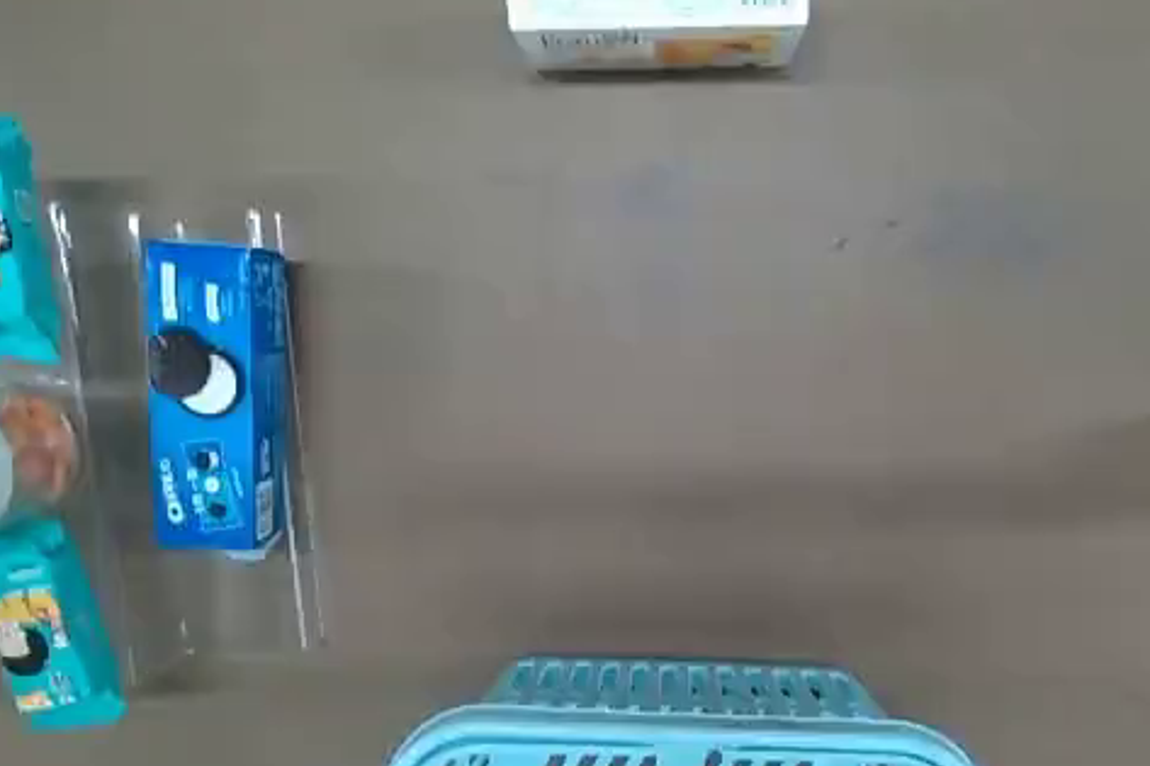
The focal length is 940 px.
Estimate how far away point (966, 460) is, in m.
0.62
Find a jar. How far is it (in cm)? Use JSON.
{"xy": [25, 446], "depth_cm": 48.3}
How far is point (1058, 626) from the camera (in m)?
0.65
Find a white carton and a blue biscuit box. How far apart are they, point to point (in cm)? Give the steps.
White carton: pixel (657, 13), depth ~ 48.6 cm
Blue biscuit box: pixel (212, 392), depth ~ 53.4 cm
Offset in the image plane ~ 31.8 cm
Depth offset = 53.4 - 48.6 = 4.8 cm
Distance = sqrt(offset in the image plane**2 + depth offset**2) = sqrt(31.8**2 + 4.8**2) = 32.2 cm
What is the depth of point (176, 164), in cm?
58.9
